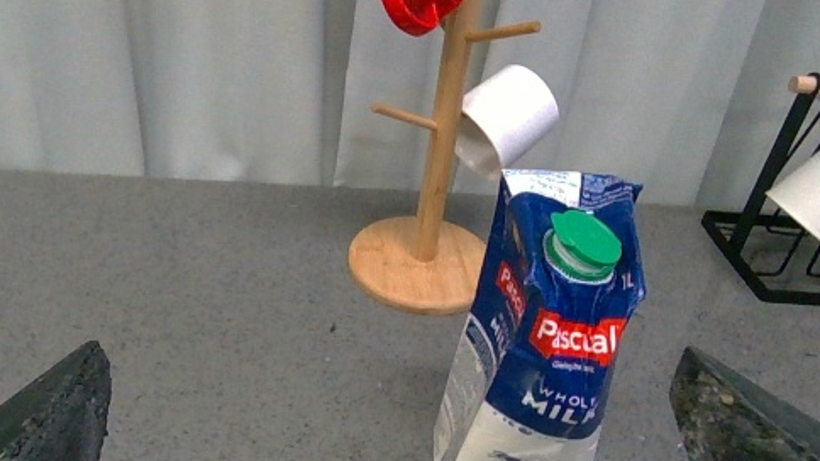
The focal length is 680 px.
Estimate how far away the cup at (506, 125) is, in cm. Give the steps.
Actual size ≈ 6.3 cm
Edge pixels: (473, 90), (529, 148)
Size in pixels = sqrt((529 - 473)^2 + (148 - 90)^2) = 81 px
Distance = focal length * actual size / size in pixels = 680 * 6.3 / 81 = 52.9 cm
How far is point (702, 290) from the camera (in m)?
0.596
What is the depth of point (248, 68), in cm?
63.6
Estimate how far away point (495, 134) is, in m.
0.506
